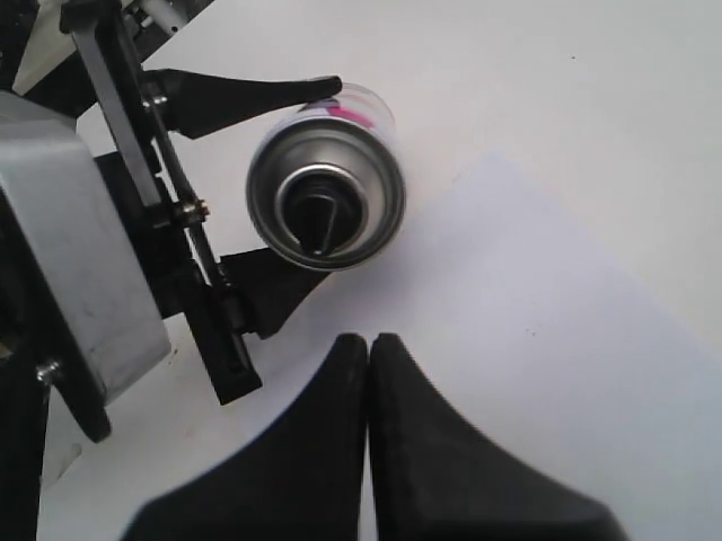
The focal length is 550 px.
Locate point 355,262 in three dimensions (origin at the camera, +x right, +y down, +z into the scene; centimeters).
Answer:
(-0.2, 0.5, 21.9)

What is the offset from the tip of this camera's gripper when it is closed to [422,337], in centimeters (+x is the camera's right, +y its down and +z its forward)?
(3.3, 1.6, 18.9)

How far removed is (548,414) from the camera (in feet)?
0.824

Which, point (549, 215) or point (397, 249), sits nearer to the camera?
point (549, 215)

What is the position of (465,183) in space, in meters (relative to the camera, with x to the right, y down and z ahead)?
(0.067, -0.042, 0.354)

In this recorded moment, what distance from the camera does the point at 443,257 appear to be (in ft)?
1.087

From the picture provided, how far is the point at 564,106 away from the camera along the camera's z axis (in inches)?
13.61

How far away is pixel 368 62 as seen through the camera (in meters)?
0.500

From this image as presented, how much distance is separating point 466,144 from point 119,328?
276mm

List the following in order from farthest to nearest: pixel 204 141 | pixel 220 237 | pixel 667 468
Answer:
pixel 204 141 → pixel 220 237 → pixel 667 468

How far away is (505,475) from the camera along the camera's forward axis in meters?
0.064

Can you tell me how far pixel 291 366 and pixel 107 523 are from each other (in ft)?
0.531

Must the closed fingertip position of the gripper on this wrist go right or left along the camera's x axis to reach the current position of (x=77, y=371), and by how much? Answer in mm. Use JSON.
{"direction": "left", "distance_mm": 75}

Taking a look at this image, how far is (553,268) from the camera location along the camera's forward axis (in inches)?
11.37

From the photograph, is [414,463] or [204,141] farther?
[204,141]

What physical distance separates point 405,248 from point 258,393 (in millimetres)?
130

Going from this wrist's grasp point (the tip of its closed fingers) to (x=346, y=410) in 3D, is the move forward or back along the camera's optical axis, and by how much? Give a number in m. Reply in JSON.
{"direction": "back", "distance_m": 0.037}

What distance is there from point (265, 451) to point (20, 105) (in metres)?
1.856

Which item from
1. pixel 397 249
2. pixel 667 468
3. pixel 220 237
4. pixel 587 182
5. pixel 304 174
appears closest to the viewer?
pixel 304 174

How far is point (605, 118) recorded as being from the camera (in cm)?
32.3

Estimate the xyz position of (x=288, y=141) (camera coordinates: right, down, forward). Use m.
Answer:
(-0.026, -0.039, 0.200)

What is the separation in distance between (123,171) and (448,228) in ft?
0.644

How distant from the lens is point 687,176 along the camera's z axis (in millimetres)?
278

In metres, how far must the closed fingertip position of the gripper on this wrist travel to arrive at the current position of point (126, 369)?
0.076

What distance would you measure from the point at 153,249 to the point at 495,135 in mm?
241

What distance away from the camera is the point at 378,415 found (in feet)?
0.299

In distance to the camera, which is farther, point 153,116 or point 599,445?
point 599,445
